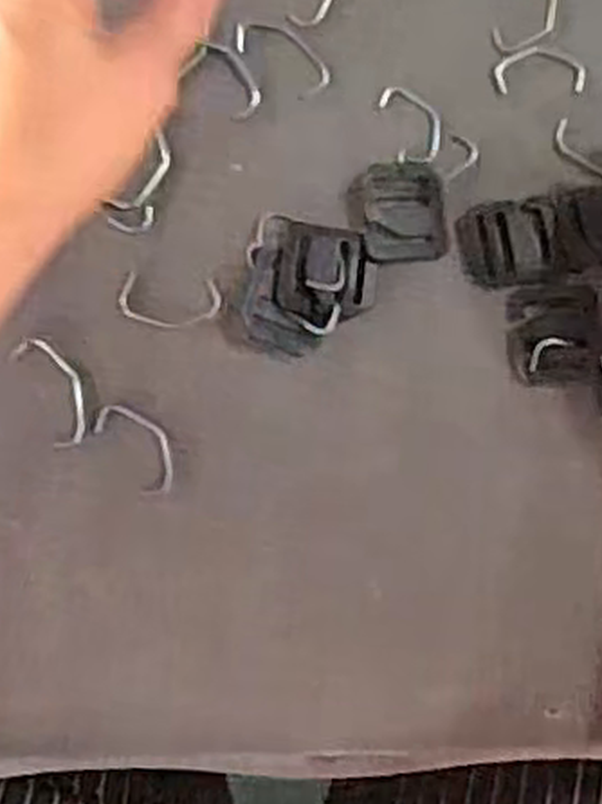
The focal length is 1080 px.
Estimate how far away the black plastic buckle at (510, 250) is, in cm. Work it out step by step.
Edges: (456, 244), (551, 244)
Physical size ~ 3.4 cm
Apparent size = 551 - 456 = 95 px
Depth = focal length * physical size / apparent size = 1080 * 3.4 / 95 = 38.7 cm
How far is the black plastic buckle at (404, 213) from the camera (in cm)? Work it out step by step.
Edges: (398, 161), (398, 264)
Physical size ~ 3.7 cm
Apparent size = 264 - 161 = 103 px
Depth = focal length * physical size / apparent size = 1080 * 3.7 / 103 = 38.8 cm
